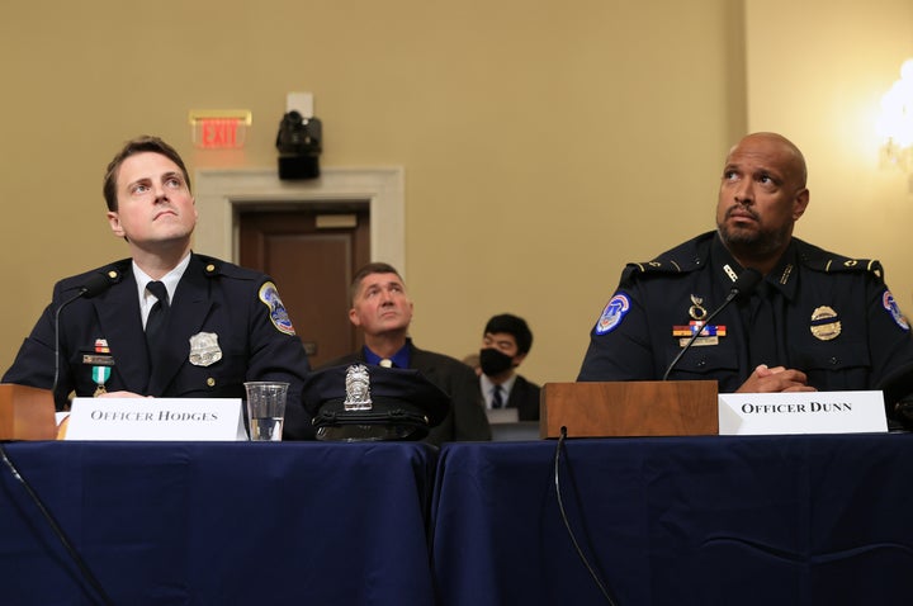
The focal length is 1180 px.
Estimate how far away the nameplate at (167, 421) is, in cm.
184.6
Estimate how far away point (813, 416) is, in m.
1.922
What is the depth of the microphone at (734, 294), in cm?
242.6
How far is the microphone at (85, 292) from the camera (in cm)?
230.3
